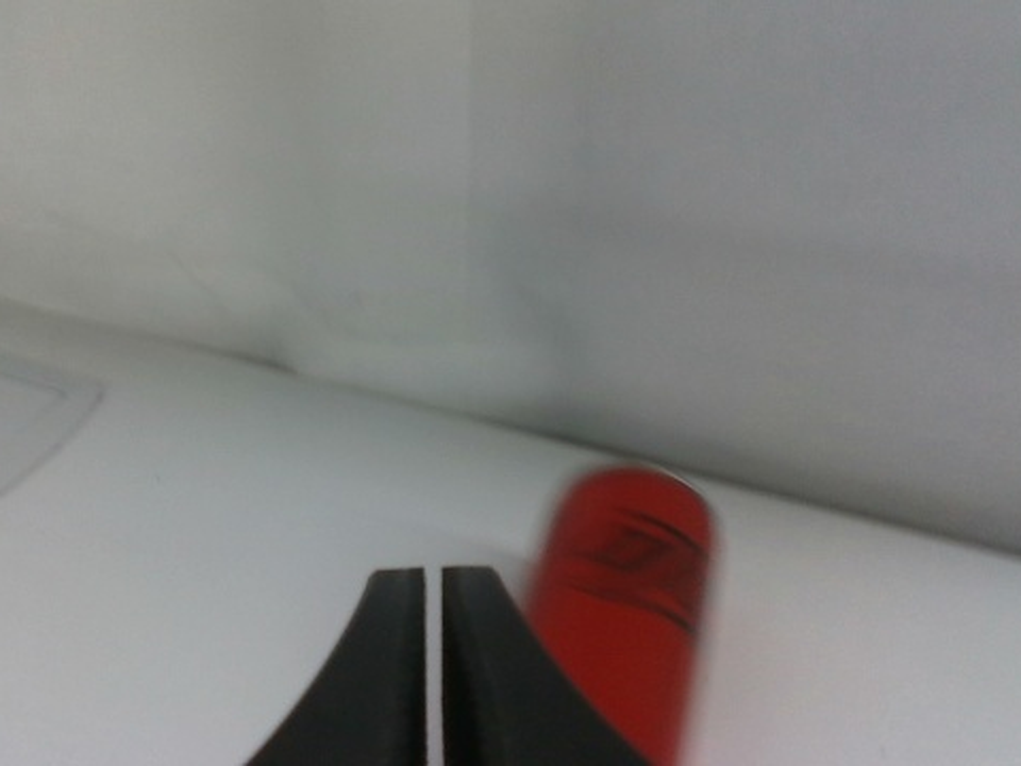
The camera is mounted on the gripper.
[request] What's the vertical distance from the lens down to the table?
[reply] 272 millimeters
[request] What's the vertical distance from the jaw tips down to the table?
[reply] 177 millimeters
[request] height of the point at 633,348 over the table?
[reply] 50 millimeters
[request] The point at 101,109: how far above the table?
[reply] 129 millimeters
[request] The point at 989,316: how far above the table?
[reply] 92 millimeters
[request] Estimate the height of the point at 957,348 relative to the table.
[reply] 76 millimeters
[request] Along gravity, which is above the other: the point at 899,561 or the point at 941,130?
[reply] the point at 941,130
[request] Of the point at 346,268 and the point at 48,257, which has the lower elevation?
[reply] the point at 48,257
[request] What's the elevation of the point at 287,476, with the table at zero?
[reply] 0 millimeters
